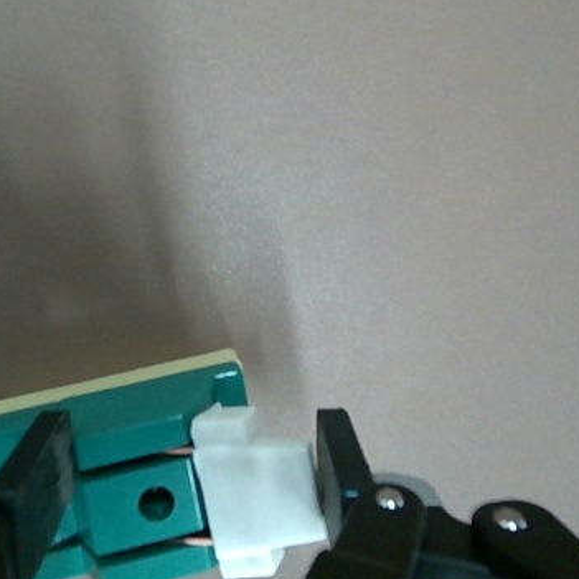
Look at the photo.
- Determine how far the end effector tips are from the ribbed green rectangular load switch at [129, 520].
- Something like 0.022 metres.
